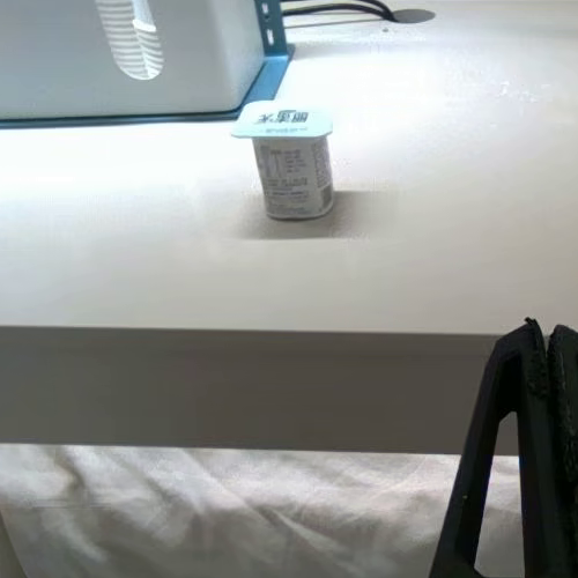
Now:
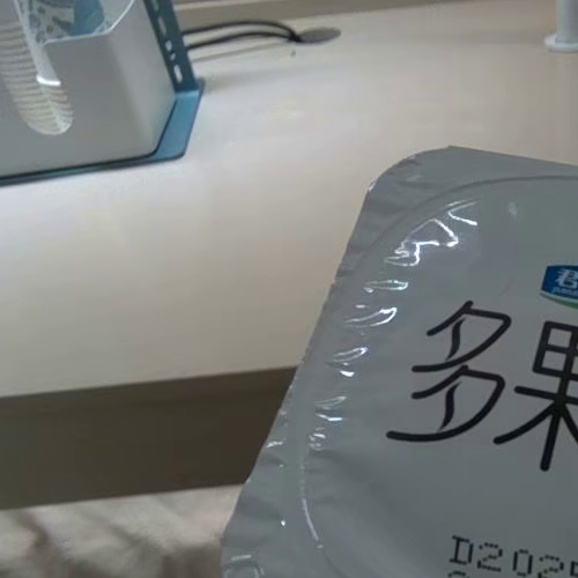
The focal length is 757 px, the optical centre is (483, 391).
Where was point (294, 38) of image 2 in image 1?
[387, 16]
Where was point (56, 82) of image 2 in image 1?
[151, 27]
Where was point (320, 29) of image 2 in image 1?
[415, 10]
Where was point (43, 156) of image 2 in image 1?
[129, 100]
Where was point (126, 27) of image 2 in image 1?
out of view
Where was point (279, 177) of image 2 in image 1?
[359, 146]
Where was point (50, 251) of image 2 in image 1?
[124, 192]
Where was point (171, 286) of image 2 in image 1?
[240, 239]
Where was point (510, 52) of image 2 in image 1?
out of view
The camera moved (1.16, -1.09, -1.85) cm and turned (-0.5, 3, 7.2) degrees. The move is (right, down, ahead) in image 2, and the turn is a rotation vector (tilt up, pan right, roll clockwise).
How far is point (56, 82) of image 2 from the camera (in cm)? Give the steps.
In image 1: (151, 27)
Lens distortion: small
Without the rotation = (151, 27) rotated by (0.5, -3, -7.2) degrees = (56, 58)
Parallax in y = 58 - 82 = -24 px
Pixels from centre = 58 - 391 = -333 px
Depth = (focal length * move down - pixels from centre * move ahead) / parallax = (757 * (-1.09) - (-333) * (-1.85)) / (-24) = (-825.13 - 616.05) / (-24) = -1441.18 / (-24) = 60.0 cm
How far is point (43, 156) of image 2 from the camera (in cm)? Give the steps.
In image 1: (129, 100)
Lens distortion: small
Without the rotation = (129, 100) rotated by (0.5, -3, -7.2) degrees = (43, 135)
Parallax in y = 135 - 156 = -21 px
Pixels from centre = 135 - 391 = -256 px
Depth = (focal length * move down - pixels from centre * move ahead) / parallax = (757 * (-1.09) - (-256) * (-1.85)) / (-21) = (-825.13 - 473.6) / (-21) = -1298.73 / (-21) = 61.8 cm
